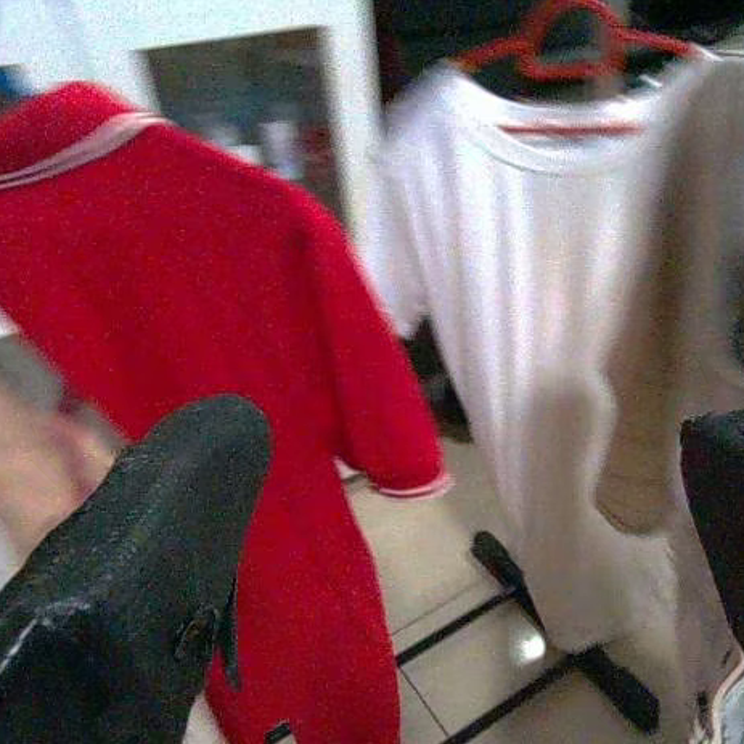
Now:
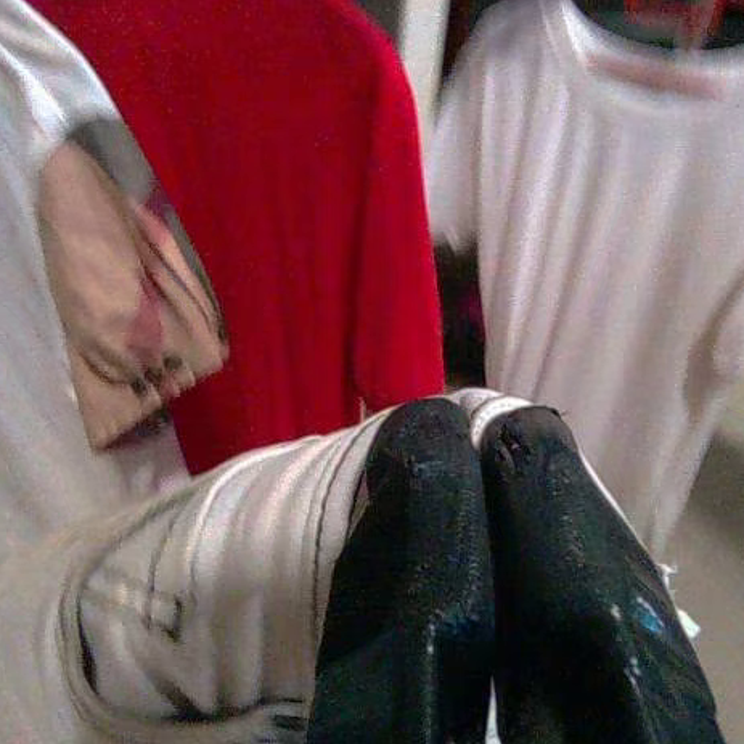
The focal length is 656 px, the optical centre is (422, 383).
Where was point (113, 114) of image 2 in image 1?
[5, 333]
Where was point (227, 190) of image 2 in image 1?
[150, 357]
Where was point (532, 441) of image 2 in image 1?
on the gripper
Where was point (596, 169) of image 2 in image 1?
[535, 224]
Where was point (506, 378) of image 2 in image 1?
[499, 440]
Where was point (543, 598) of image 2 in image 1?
on the gripper
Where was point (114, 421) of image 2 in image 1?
hidden
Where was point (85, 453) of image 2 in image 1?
hidden
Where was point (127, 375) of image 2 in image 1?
hidden
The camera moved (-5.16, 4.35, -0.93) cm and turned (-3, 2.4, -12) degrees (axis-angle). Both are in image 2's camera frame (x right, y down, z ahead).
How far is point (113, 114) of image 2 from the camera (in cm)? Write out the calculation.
Same point in image 1: (5, 333)
Lens distortion: small
With the camera's turn undone = (5, 333) rotated by (3, -2.4, 12) degrees = (-14, 205)
Shift in x = -14 − 113 = -127 px
Pixels from centre = -14 − 422 = -436 px
Depth = (focal length × move right − pixels from centre × move ahead) / shift = (656 × (-5.16) − (-436) × (-0.93)) / (-127) = (-3384.96 − 405.48) / (-127) = -3790.44 / (-127) = 29.8 cm
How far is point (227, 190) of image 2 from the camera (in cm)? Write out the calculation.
Same point in image 1: (150, 357)
Lens distortion: small
With the camera's turn undone = (150, 357) rotated by (3, -2.4, 12) degrees = (131, 262)
Shift in x = 131 − 227 = -96 px
Pixels from centre = 131 − 422 = -291 px
Depth = (focal length × move right − pixels from centre × move ahead) / shift = (656 × (-5.16) − (-291) × (-0.93)) / (-96) = (-3384.96 − 270.63) / (-96) = -3655.59 / (-96) = 38.1 cm
